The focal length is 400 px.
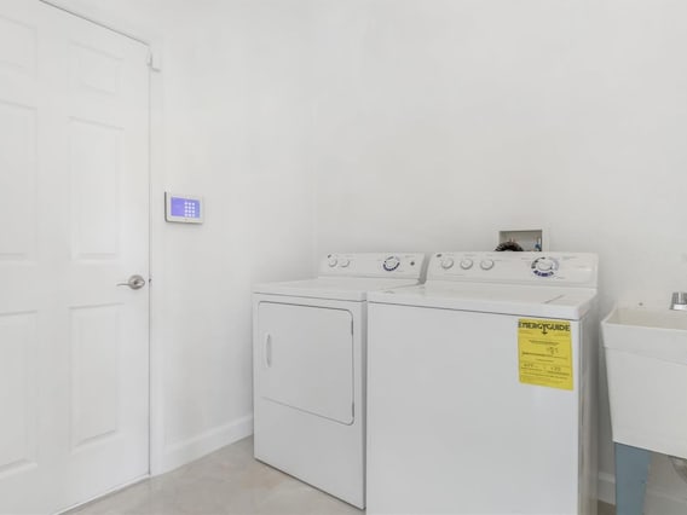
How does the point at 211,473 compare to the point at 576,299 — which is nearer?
the point at 576,299

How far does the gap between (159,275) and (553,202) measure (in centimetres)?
193

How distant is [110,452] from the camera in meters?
1.79

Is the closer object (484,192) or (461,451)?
(461,451)

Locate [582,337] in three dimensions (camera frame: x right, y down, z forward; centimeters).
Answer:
(74, 25, 125)

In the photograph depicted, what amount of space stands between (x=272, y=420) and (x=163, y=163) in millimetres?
1385

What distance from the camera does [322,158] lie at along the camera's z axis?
280cm

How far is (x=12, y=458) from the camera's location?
4.96 ft

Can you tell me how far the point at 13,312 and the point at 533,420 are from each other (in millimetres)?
1887

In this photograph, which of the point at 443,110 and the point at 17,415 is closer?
the point at 17,415

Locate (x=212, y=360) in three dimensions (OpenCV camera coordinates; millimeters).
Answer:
(-717, 564, 2179)

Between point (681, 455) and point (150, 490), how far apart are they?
203 centimetres

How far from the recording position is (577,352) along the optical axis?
119 cm

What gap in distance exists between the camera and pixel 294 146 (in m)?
2.72

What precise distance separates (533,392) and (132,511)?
1634 millimetres

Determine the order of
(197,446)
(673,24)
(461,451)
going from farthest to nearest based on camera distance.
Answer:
(197,446), (673,24), (461,451)

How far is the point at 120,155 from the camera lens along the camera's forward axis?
1.82 m

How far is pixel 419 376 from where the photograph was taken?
1464 mm

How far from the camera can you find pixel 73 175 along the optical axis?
1681 mm

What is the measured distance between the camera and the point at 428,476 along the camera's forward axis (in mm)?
1446

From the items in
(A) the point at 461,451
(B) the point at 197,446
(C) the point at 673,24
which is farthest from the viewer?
(B) the point at 197,446

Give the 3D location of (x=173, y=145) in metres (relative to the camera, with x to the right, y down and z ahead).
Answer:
(-0.86, -0.56, 2.01)

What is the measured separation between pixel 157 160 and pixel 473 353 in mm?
1667
